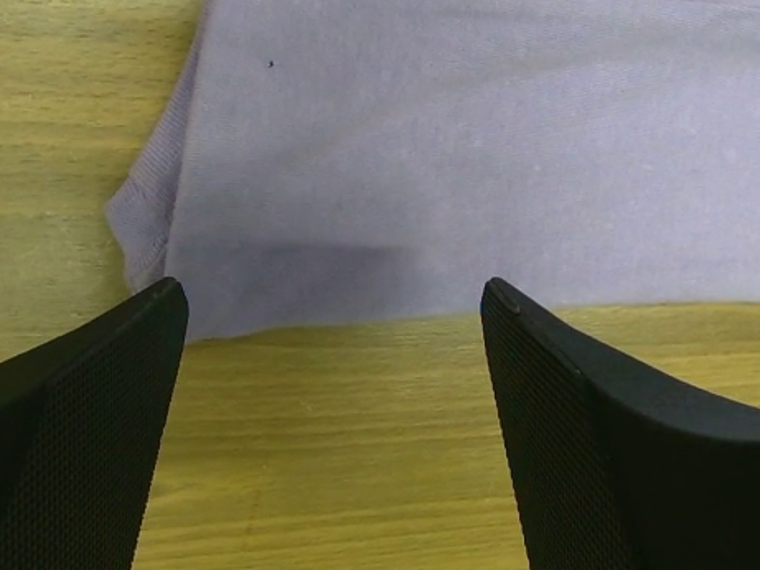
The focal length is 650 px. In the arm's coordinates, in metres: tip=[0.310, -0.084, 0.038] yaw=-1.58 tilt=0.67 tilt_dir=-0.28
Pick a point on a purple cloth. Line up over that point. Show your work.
Purple cloth: at (556, 51)
Spot straight below the gripper: (315, 263)
Offset right in the image ≈ 0.065 m
Offset up in the image ≈ 0.054 m
Image right, in the arm's axes = (cos(yaw), sin(yaw)) = (cos(-1.58), sin(-1.58)) = (-0.009, -1.000)
Image up, in the arm's axes = (-sin(yaw), cos(yaw)) = (1.000, -0.009)
Move = offset right × image right + offset up × image up = 0.065 × (-0.009, -1.000) + 0.054 × (1.000, -0.009) = (0.053, -0.065) m
Target = tip + move = (0.310, -0.084) + (0.053, -0.065) = (0.363, -0.149) m
Length of the move = √(0.053² + (-0.065)²) = 0.084 m
Already lined up (within 0.02 m)? 0.084 ≥ 0.02, so no
